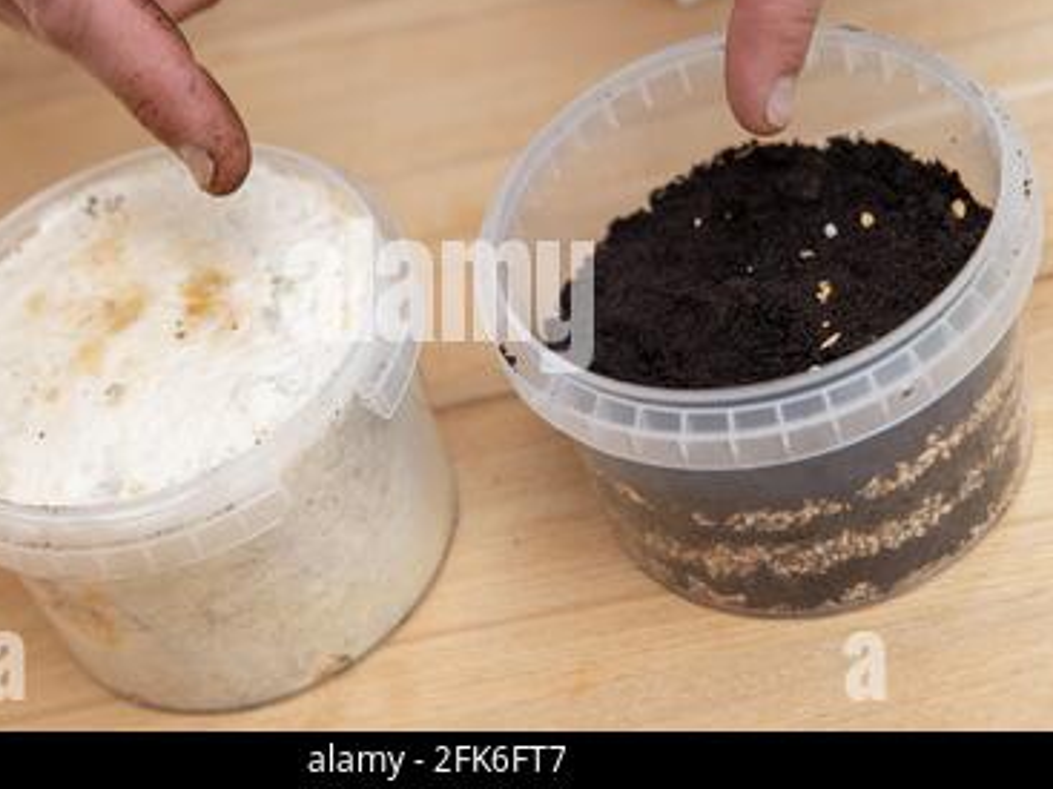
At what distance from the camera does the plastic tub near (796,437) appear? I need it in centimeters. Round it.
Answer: The depth is 68 centimetres.
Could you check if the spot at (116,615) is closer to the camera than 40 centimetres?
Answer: nope
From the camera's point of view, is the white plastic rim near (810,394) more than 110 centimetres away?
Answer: nope
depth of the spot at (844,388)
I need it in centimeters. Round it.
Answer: Its depth is about 67 centimetres.
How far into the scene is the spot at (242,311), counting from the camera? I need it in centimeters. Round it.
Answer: It's 74 centimetres away.
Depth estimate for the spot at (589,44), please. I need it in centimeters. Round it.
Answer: 89 centimetres.
